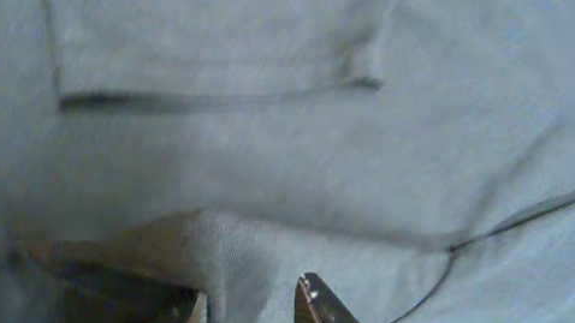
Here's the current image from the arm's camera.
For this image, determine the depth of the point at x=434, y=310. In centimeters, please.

20.8

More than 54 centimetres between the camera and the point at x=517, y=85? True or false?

false

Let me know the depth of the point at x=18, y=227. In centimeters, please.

13.5

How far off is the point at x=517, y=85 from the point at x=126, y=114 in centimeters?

23.1

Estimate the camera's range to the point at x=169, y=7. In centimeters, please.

16.9

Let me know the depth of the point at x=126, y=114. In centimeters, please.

15.7

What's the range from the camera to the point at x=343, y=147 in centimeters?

19.7

